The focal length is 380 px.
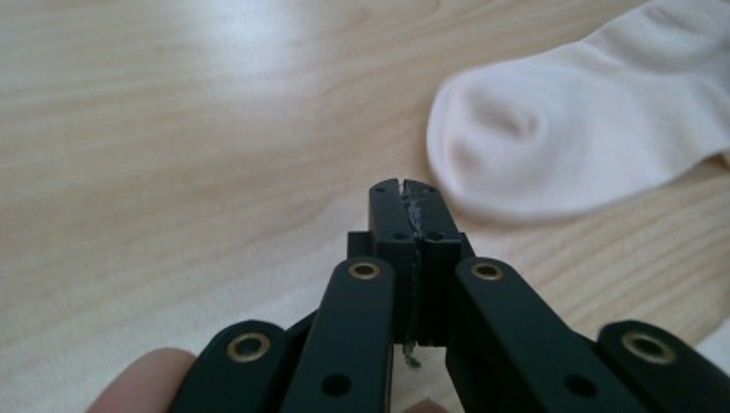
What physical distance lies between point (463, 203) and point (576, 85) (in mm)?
94

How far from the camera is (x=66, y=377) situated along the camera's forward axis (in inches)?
3.66

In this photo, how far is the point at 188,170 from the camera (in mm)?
127

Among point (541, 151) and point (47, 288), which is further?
point (541, 151)

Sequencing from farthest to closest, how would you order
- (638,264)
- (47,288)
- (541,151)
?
1. (541,151)
2. (638,264)
3. (47,288)

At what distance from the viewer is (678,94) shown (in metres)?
0.175

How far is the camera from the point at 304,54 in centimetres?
16.4

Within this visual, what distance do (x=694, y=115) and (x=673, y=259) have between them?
0.258 ft

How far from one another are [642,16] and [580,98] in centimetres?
6.3

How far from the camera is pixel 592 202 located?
0.474 ft

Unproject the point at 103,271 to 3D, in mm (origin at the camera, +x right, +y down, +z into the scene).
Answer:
(-75, 19, 107)

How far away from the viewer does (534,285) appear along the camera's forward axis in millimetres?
123

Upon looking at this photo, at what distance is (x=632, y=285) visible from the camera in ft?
0.421

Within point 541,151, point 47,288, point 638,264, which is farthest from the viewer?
point 541,151

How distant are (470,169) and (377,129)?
0.129ft

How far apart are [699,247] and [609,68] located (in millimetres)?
94

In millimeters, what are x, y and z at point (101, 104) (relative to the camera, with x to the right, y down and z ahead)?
(-96, -37, 136)

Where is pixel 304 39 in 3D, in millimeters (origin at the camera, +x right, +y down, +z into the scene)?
(-27, -75, 169)

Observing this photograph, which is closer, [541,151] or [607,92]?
[541,151]

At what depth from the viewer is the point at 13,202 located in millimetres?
113

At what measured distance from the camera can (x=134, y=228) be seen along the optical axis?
0.114 metres

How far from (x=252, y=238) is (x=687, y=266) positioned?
0.505ft

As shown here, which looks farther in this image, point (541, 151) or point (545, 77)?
point (545, 77)
